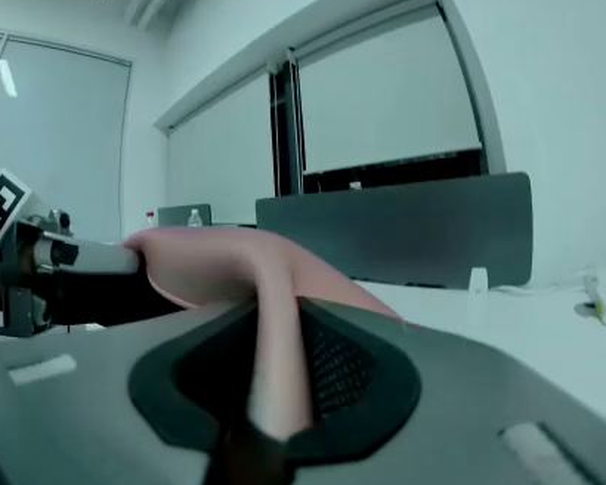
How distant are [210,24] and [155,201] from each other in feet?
4.694

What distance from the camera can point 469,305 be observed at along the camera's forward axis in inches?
16.22

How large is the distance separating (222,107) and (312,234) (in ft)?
3.458

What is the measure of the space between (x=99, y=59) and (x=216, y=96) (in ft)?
3.980

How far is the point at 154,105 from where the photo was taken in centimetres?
144.1

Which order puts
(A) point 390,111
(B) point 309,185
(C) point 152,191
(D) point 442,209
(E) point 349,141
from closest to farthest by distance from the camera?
(D) point 442,209, (A) point 390,111, (E) point 349,141, (B) point 309,185, (C) point 152,191

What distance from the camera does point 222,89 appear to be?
3.643 ft

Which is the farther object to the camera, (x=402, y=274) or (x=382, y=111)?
(x=382, y=111)

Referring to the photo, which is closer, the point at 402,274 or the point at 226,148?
the point at 402,274

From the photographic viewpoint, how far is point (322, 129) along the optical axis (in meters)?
0.862

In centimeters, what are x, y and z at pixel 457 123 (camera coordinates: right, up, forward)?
(52.1, 36.0, 59.0)

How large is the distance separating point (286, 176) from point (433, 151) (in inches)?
25.20

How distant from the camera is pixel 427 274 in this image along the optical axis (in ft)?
1.672

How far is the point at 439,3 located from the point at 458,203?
78.2 centimetres

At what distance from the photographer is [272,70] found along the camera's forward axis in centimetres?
90.9

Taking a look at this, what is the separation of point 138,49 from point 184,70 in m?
0.780

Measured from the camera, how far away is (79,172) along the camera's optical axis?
111.4cm

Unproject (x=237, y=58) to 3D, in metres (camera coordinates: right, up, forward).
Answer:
(-0.326, 0.916, 0.845)

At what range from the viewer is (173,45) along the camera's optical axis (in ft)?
4.001

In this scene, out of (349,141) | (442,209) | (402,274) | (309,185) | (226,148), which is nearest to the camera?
(442,209)

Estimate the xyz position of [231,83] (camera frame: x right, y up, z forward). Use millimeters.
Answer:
(-423, 932, 1058)

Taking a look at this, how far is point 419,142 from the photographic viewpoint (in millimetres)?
676
